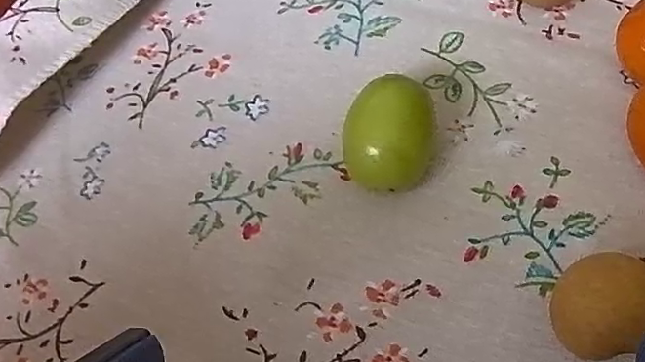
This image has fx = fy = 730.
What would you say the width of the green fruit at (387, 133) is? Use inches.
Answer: 1.1
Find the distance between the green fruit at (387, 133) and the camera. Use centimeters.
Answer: 20.9
